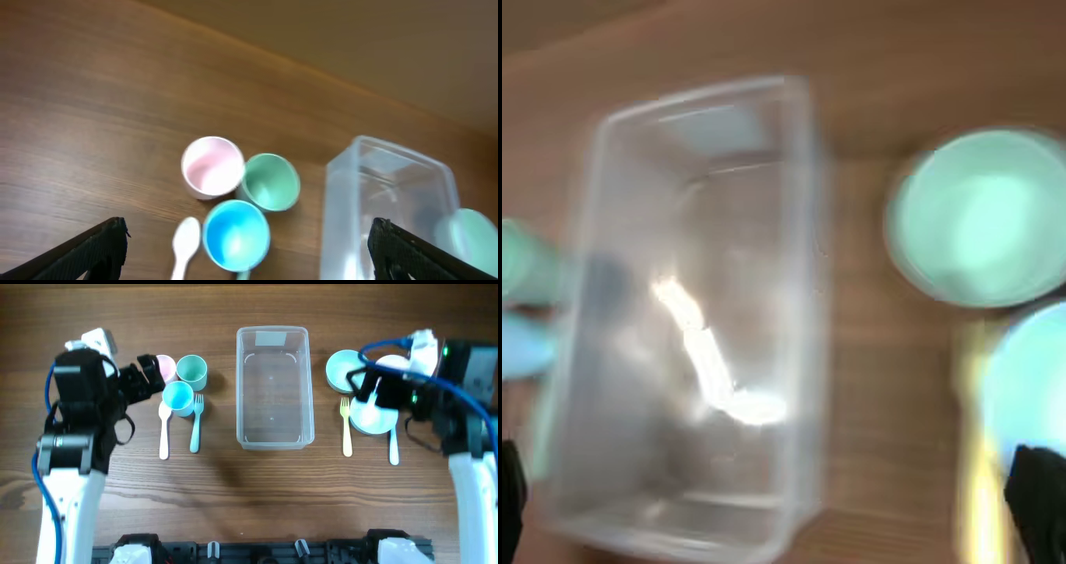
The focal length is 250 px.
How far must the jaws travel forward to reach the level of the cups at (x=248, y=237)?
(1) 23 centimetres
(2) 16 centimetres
2
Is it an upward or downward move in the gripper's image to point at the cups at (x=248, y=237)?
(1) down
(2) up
1
